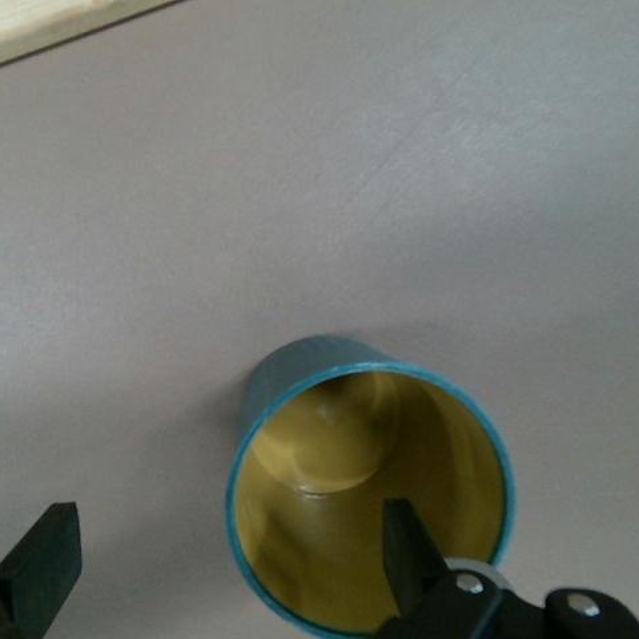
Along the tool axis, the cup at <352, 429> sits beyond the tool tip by 3 in.
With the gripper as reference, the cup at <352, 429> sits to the right.
